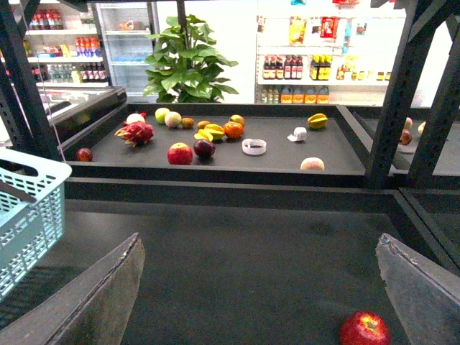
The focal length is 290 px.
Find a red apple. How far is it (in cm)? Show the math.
Pixel: (364, 329)
Opposite edges: (341, 328), (387, 328)
Size in pixels = 387 - 341 = 46 px
Real size ≈ 7.1 cm
Depth = focal length · real size / size in pixels = 290 · 7.1 / 46 = 44.8 cm
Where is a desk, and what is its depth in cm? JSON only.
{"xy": [251, 288], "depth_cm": 59.5}
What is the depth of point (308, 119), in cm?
132.5
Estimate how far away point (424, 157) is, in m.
0.760
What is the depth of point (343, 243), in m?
0.702
